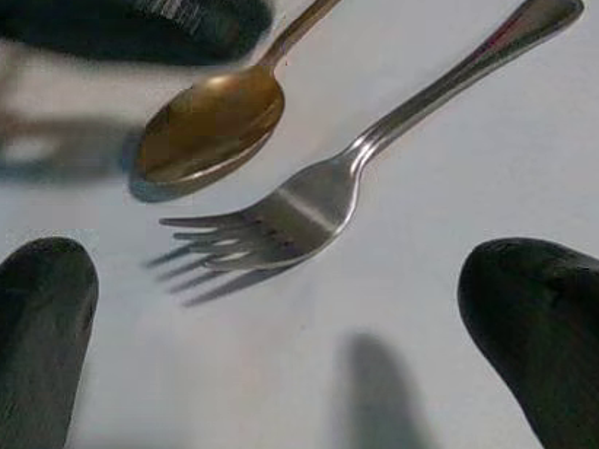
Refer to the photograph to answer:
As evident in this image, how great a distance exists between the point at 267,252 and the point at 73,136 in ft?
0.303

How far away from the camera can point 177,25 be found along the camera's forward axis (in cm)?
13.0

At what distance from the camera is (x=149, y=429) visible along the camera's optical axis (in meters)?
0.143

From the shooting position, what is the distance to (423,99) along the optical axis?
7.91 inches

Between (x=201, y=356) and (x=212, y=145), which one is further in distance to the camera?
(x=212, y=145)

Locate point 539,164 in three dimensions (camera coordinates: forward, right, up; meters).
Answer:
(0.184, 0.071, 0.018)

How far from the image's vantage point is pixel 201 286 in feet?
0.544

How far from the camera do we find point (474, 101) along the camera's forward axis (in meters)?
0.203

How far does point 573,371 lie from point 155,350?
107mm

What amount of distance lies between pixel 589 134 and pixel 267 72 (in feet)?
0.361

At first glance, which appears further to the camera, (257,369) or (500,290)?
(257,369)

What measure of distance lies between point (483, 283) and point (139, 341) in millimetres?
95

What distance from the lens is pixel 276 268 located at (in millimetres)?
169

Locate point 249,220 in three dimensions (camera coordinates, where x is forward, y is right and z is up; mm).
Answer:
(178, -15, 1)

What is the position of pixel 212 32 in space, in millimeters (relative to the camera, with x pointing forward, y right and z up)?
(133, -20, 44)

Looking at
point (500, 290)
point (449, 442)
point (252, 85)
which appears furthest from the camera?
point (252, 85)

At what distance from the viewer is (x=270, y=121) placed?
20.6 cm

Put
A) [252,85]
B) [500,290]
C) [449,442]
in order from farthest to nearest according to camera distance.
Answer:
[252,85] → [449,442] → [500,290]

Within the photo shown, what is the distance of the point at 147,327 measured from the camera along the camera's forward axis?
159 mm

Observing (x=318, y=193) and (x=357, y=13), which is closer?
(x=318, y=193)

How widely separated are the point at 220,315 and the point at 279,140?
0.068 m

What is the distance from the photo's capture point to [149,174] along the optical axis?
194mm

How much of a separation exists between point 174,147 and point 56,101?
0.061m
